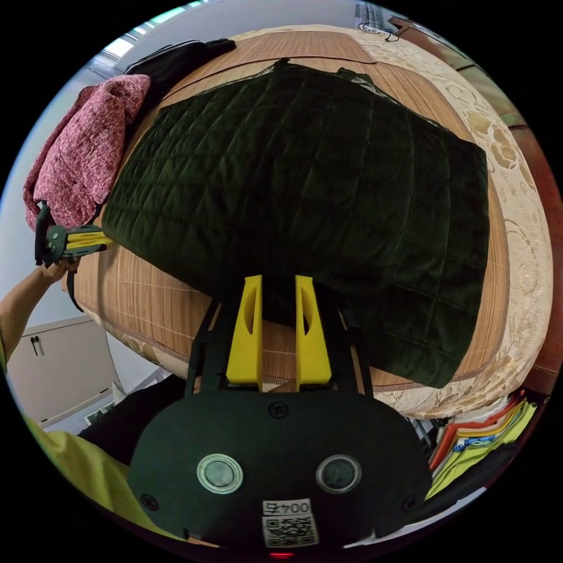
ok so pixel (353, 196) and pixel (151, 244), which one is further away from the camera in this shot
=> pixel (151, 244)
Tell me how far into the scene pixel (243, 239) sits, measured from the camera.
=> approximately 0.156 meters
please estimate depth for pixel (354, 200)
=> approximately 0.136 meters
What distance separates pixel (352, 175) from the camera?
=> approximately 0.134 meters
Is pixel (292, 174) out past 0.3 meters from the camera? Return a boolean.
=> false
